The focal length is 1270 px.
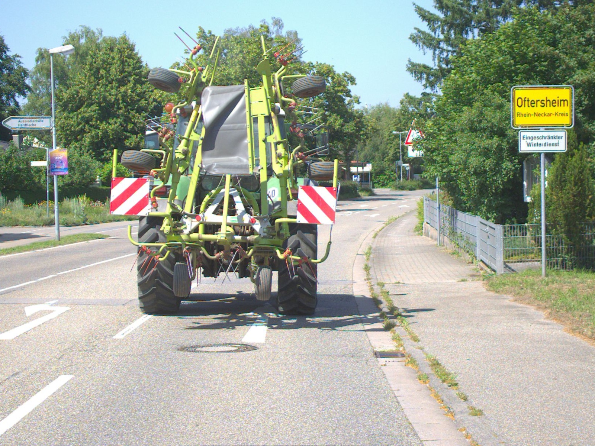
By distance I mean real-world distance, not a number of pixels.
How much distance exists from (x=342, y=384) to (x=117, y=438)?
2.87 metres

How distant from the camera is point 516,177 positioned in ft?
83.6

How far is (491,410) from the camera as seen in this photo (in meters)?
9.17

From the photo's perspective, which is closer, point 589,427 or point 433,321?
point 589,427

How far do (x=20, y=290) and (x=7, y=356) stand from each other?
8364mm

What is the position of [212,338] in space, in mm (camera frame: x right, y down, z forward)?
(-933, 1257, 14002)

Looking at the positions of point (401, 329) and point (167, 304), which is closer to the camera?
point (401, 329)

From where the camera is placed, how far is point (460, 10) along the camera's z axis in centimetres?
6704

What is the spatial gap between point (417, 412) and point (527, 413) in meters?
0.85

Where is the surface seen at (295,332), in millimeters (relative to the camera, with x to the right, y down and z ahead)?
(-22, 1252, 14740)

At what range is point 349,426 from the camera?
868 cm

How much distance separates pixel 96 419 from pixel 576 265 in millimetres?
14466

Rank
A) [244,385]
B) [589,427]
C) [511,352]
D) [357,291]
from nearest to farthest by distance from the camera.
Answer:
[589,427] → [244,385] → [511,352] → [357,291]

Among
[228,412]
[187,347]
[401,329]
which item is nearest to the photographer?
[228,412]

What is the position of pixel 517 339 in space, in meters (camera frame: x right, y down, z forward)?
(2.30, 1.21, 13.38)

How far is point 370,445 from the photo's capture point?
805cm

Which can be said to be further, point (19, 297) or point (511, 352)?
point (19, 297)

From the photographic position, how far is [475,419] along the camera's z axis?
8.90 m

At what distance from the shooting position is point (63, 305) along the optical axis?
17.6m

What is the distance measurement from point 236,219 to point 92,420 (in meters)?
5.61

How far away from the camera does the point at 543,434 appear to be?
817 cm

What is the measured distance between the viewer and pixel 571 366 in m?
11.2

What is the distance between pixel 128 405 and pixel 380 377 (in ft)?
8.51
